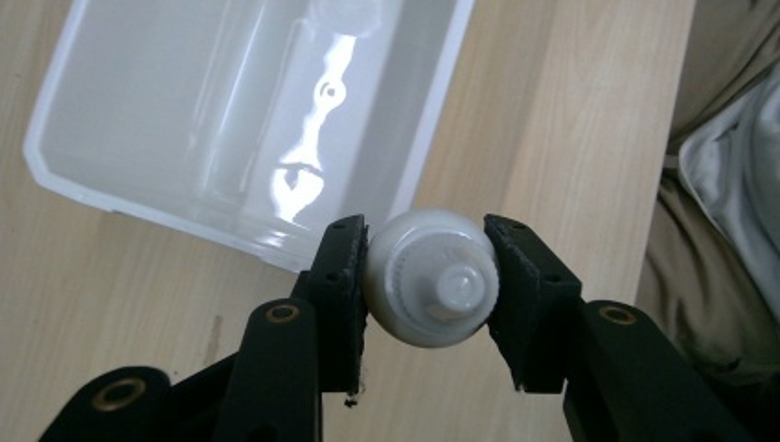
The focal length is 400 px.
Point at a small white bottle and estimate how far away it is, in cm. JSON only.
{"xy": [429, 279], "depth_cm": 8.0}
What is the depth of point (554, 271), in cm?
7.6
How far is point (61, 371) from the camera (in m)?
0.310
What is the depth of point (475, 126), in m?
0.298
